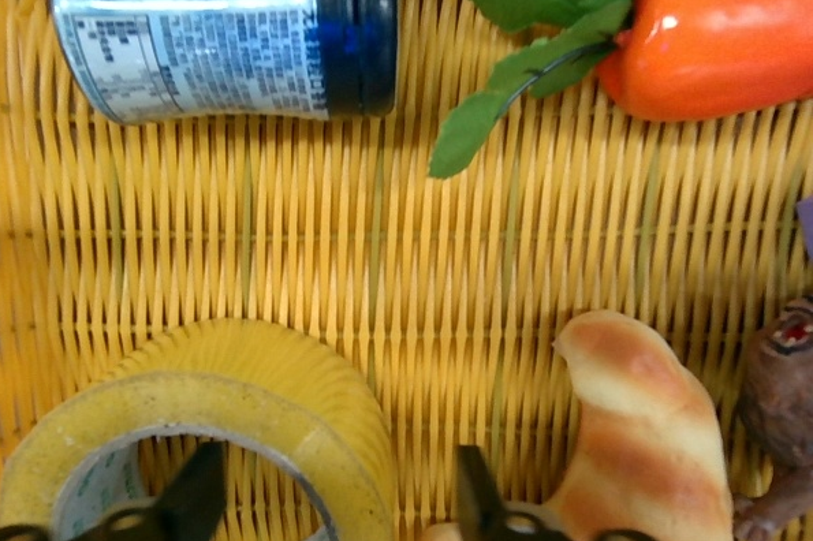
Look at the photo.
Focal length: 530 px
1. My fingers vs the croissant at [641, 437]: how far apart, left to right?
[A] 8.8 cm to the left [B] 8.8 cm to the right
B
